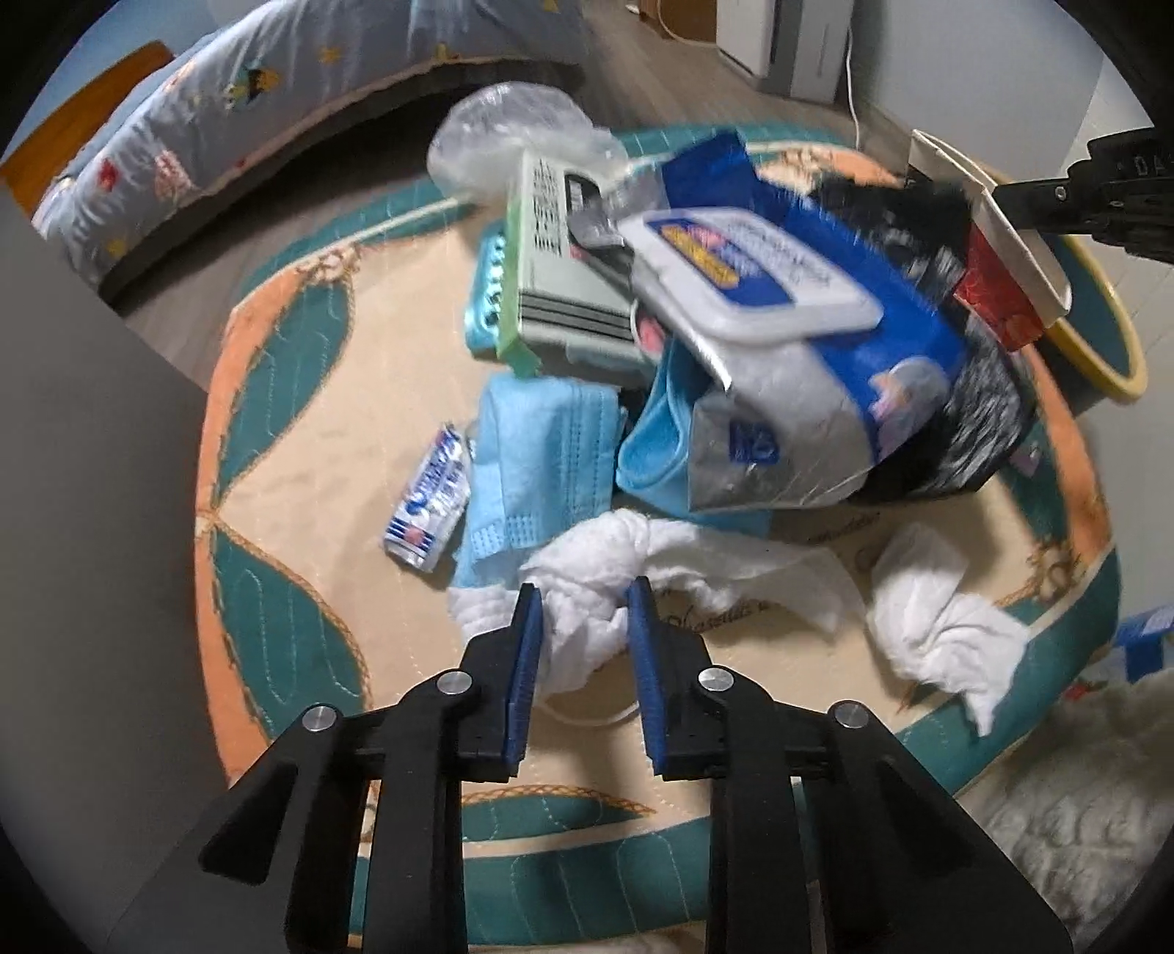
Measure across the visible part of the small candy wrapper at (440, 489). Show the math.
Real span ≈ 5.6 cm
Opposite edges: (402, 562), (467, 440)
Span in the image = √((467 - 402)² + (562 - 440)²) = 138 px
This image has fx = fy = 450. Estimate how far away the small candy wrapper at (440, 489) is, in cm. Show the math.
Distance from the camera = focal length · real span / span in the image = 450 · 5.6 / 138 = 18.3 cm
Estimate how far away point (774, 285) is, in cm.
11.5
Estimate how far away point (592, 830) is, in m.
0.127
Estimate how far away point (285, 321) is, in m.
0.224
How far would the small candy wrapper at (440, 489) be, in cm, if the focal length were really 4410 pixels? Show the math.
Distance from the camera = focal length · real span / span in the image = 4410 · 5.6 / 138 = 179.0 cm
